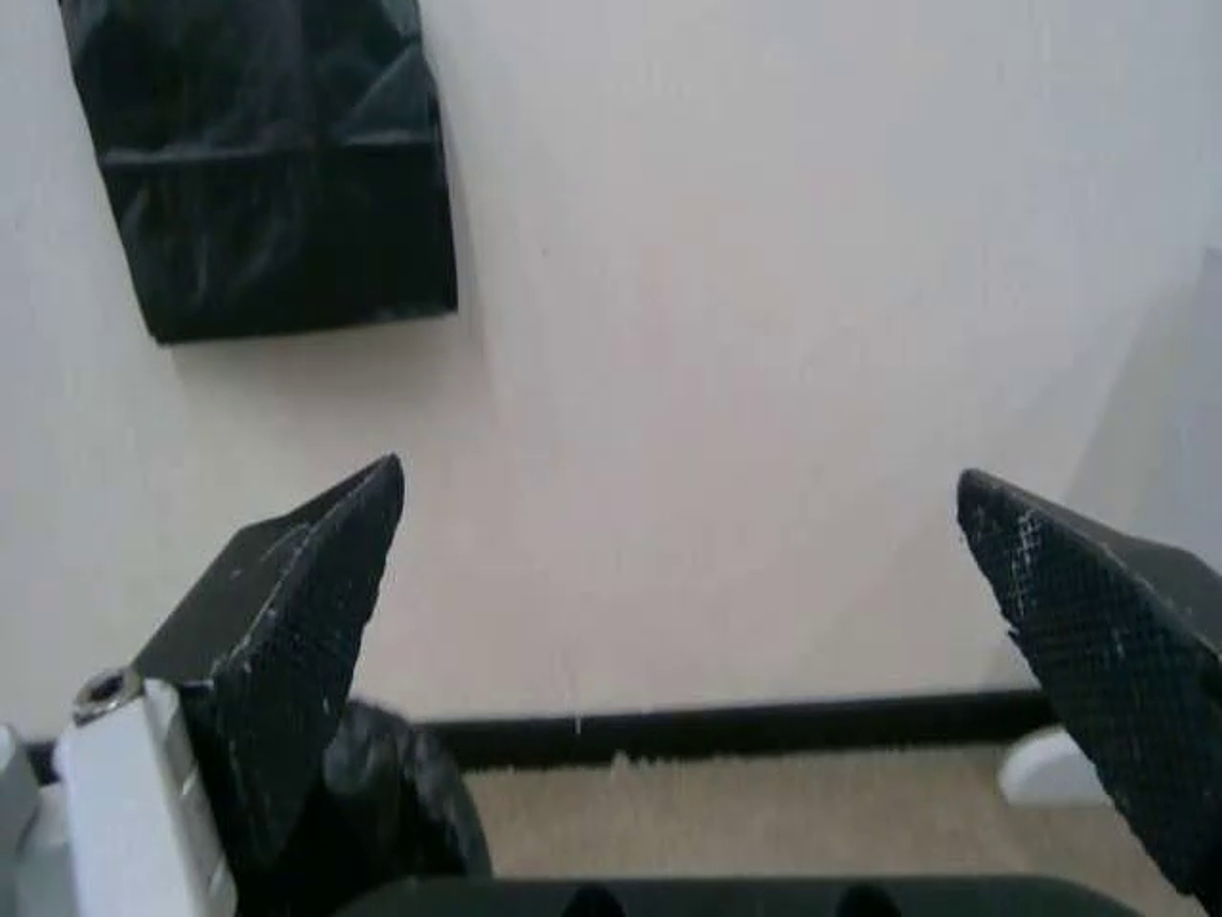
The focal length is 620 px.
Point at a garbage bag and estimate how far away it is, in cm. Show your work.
Position in the image: (264, 132)
Endpoints: (102, 174), (440, 137)
Size in the image = √((440 - 102)² + (174 - 137)²) = 340 px
Actual size ≈ 30.4 cm
Distance from the camera = focal length · actual size / size in the image = 620 · 30.4 / 340 = 55.4 cm
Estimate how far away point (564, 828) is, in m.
0.661
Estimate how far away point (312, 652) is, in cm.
8.3
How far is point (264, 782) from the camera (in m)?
0.072
